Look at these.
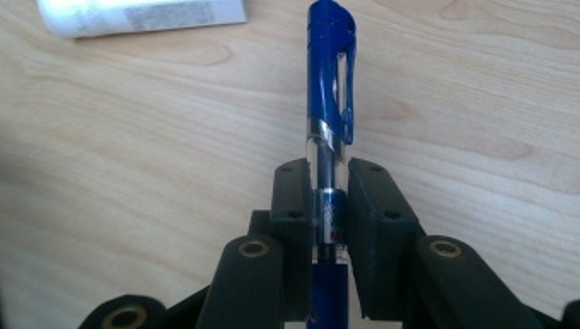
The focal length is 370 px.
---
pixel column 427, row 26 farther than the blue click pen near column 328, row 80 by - 2.2 inches
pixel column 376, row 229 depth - 3.0 inches
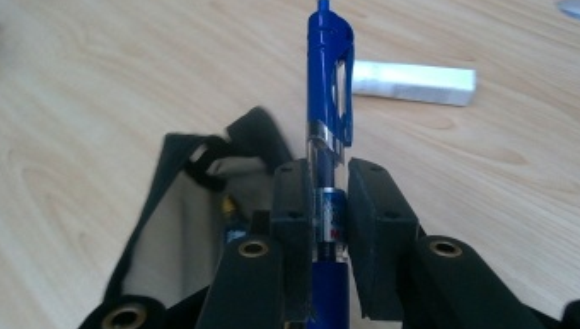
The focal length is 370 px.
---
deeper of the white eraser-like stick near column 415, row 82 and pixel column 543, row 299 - The white eraser-like stick near column 415, row 82
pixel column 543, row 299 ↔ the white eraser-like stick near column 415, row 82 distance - 6.0 inches
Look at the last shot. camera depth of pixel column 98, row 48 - 14.2 inches
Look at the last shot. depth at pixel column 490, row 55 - 11.2 inches
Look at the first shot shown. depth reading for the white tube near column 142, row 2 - 6.5 inches
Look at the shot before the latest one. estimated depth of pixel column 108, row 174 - 6.2 inches
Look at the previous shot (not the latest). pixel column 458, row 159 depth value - 5.8 inches
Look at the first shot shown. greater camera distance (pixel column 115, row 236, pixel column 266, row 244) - Pixel column 115, row 236
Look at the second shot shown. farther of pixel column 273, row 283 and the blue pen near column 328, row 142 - The blue pen near column 328, row 142
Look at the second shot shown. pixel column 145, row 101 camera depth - 12.4 inches
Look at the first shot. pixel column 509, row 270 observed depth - 5.2 inches
